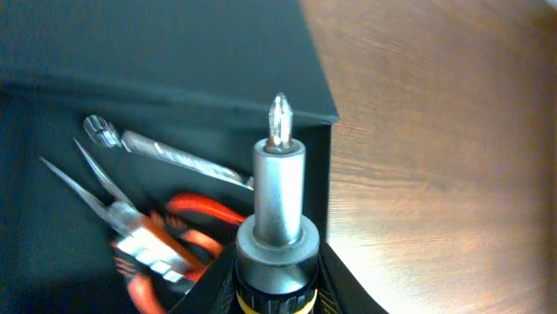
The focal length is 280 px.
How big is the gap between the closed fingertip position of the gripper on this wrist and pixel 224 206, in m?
0.162

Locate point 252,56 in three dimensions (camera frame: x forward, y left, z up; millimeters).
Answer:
(202, 19, 72)

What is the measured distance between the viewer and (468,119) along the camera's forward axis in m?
0.459

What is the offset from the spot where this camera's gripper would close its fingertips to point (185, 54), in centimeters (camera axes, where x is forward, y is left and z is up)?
(7.7, 5.6, 9.6)

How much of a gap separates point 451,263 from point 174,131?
1.454ft

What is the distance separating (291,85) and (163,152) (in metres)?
0.114

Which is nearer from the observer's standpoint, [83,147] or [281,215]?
[281,215]

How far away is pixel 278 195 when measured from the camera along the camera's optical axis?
67 mm

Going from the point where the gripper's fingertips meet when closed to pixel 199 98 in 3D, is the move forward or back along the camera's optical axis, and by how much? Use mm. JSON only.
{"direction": "forward", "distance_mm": 68}

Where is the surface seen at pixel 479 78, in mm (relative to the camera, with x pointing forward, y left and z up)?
(479, -344, 134)

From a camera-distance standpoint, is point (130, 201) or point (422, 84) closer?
point (130, 201)

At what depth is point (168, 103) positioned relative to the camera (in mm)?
162

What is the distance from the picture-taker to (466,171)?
454mm

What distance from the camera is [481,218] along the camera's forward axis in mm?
477

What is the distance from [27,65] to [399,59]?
383 millimetres

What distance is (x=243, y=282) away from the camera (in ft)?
0.251

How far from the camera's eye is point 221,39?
0.643ft

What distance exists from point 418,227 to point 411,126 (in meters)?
0.141

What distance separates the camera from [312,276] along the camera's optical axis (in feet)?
0.247

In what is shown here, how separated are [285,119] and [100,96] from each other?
0.128m

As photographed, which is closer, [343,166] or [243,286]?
[243,286]

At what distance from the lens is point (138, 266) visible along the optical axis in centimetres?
20.5

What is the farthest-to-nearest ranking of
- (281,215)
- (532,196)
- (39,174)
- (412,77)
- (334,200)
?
(532,196) > (412,77) > (334,200) > (39,174) > (281,215)

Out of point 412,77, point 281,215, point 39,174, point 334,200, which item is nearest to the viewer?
point 281,215

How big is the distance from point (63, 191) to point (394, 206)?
1.146ft

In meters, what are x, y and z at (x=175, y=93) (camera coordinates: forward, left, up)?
(0.156, 0.058, 0.035)

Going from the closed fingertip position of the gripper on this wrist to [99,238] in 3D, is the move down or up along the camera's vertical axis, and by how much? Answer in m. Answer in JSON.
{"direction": "down", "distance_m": 0.026}
